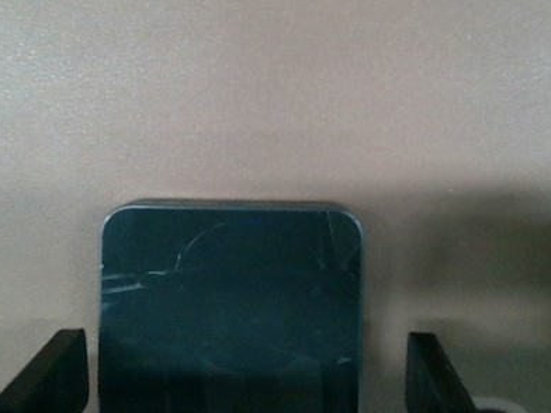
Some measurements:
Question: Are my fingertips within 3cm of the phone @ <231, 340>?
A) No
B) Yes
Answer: B

